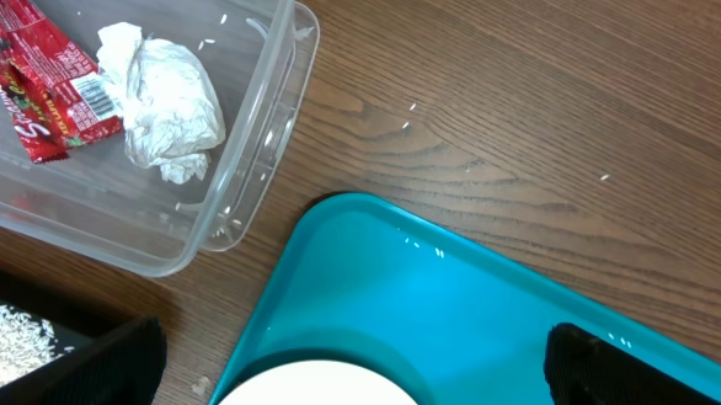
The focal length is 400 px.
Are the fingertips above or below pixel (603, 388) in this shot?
above
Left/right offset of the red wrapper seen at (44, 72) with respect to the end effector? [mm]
left 189
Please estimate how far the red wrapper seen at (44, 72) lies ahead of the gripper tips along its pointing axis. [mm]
177
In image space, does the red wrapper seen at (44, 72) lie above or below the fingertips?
above
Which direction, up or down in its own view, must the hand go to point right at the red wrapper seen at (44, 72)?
up
